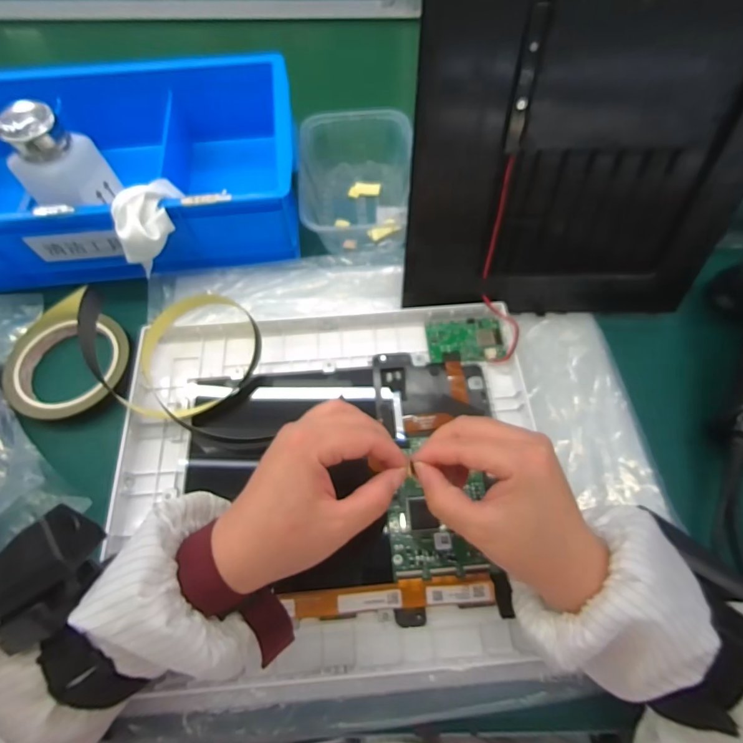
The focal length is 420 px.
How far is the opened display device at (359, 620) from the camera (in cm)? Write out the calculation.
Edges: (112, 486), (582, 486)
Real size ~ 35.1 cm
Size in pixels = 582 - 112 = 470 px
Depth = focal length * real size / size in pixels = 420 * 35.1 / 470 = 31.4 cm
